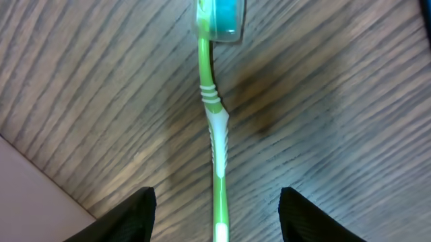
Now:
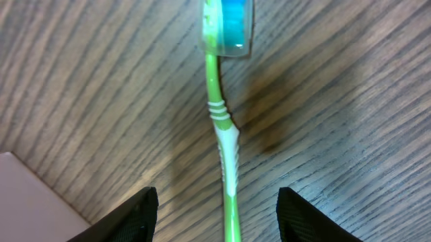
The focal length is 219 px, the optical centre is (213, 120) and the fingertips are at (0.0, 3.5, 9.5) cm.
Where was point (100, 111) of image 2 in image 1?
[91, 93]
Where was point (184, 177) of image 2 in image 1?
[175, 159]
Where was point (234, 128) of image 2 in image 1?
[224, 111]
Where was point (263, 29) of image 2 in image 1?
[254, 16]
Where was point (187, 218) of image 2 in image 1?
[178, 199]
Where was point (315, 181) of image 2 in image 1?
[299, 164]
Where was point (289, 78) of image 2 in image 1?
[277, 65]
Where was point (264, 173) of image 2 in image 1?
[252, 156]
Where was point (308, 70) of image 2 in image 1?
[296, 57]
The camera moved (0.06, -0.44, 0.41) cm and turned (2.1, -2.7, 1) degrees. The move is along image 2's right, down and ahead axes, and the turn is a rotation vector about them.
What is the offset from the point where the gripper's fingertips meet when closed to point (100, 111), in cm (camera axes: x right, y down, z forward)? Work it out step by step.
Same point in image 1: (91, 93)
Lens distortion: small
With the camera's turn undone = (91, 93) rotated by (-2.1, 2.7, -1) degrees = (104, 104)
Disparity in y = 104 - 111 = -7 px, too small to triangulate
Estimated depth ~ 12.9 cm
Right of the camera = (x - centre x) * depth / focal length = (100 - 213) * 12.9 / 219 = -6.7 cm
Down from the camera = (y - centre y) * depth / focal length = (111 - 120) * 12.9 / 219 = -0.5 cm
Offset = (right, down, depth) - fingertips = (-6.7, -0.5, 12.9) - (0.0, 3.5, 9.5) = (-6.7, -4.0, 3.4) cm
Between the fingers? no
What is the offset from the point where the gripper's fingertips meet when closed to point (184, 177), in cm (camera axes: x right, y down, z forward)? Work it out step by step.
Same point in image 1: (175, 159)
Lens distortion: small
With the camera's turn undone = (175, 159) rotated by (-2.1, 2.7, -1) degrees = (186, 168)
Disparity in y = 168 - 177 = -9 px, too small to triangulate
Estimated depth ~ 13.1 cm
Right of the camera = (x - centre x) * depth / focal length = (184 - 213) * 13.1 / 219 = -1.7 cm
Down from the camera = (y - centre y) * depth / focal length = (177 - 120) * 13.1 / 219 = 3.4 cm
Offset = (right, down, depth) - fingertips = (-1.7, 3.4, 13.1) - (0.0, 3.5, 9.5) = (-1.7, -0.1, 3.6) cm
Between the fingers? no
